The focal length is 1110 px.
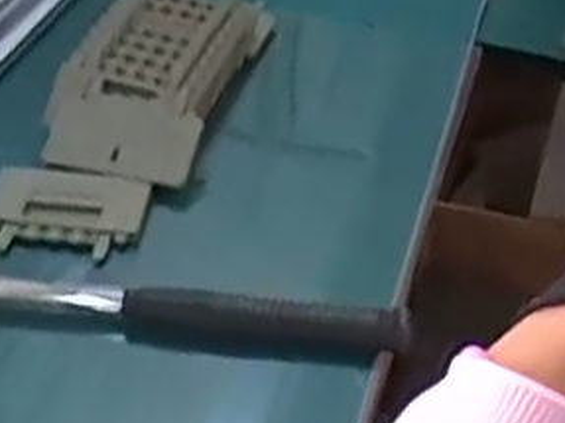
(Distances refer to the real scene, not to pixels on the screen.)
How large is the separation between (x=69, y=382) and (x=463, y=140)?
597mm

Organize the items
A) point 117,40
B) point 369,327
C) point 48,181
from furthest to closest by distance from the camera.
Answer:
1. point 117,40
2. point 48,181
3. point 369,327

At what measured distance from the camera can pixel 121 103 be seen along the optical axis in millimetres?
635

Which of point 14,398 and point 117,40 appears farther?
point 14,398

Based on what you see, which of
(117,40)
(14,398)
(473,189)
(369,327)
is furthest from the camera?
(473,189)

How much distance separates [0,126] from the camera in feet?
2.126

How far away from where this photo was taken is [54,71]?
66.6 centimetres

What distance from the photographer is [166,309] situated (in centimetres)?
54.4

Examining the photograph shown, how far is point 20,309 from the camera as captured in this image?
553mm

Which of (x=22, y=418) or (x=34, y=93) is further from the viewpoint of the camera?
(x=22, y=418)

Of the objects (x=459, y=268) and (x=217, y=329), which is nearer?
(x=217, y=329)

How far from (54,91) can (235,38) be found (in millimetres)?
115

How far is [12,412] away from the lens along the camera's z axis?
846 mm

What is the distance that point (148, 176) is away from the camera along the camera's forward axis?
61.7 centimetres

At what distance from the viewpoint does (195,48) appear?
0.663 m

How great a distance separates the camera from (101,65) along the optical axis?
65.9 centimetres

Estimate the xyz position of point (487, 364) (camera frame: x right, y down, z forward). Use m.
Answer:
(0.049, 0.037, 0.267)

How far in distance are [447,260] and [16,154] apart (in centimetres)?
40.6

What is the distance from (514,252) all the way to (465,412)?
661mm

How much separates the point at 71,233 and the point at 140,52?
0.133m

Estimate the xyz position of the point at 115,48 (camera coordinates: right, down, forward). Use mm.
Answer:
(-101, -99, 671)

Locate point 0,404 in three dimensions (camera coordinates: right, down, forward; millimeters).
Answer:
(-214, 147, 844)

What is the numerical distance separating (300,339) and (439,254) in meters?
0.393
